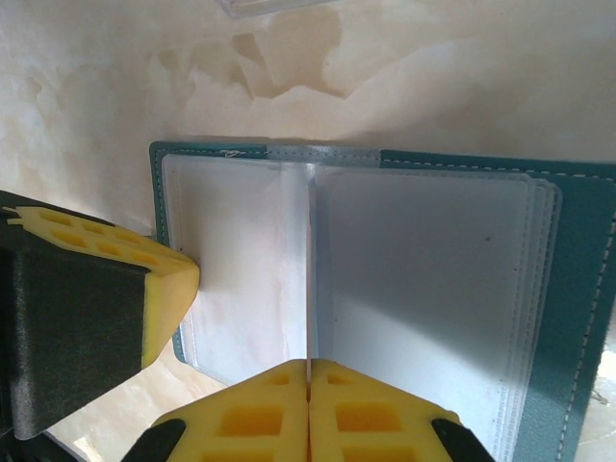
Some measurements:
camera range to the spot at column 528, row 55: 9 centimeters
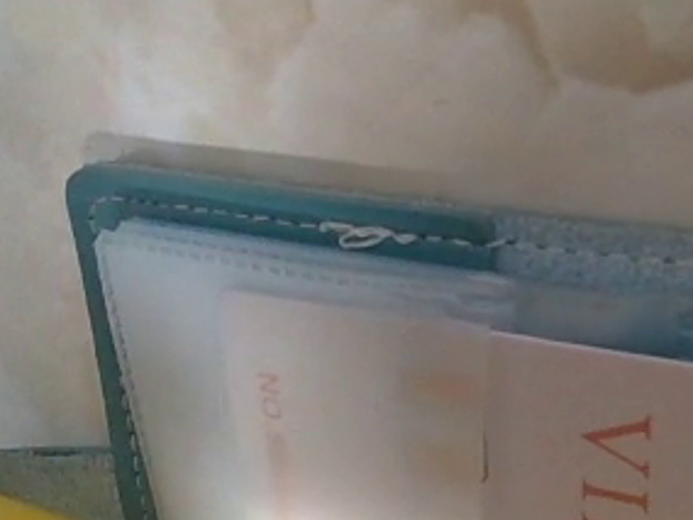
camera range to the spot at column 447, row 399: 9 centimeters
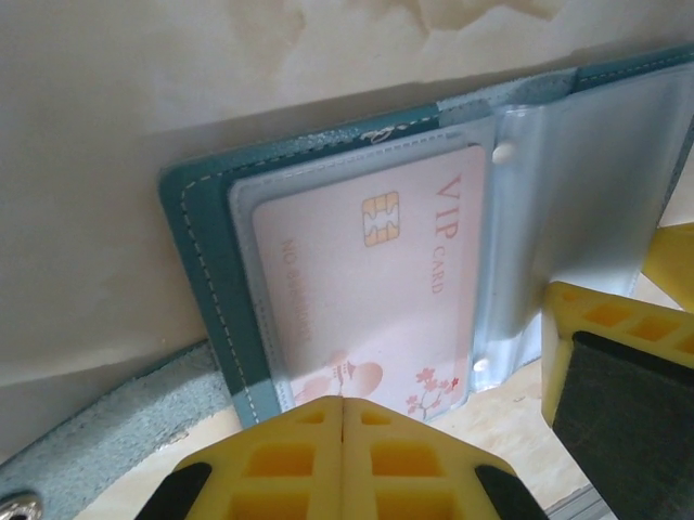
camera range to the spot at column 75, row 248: 8 centimeters
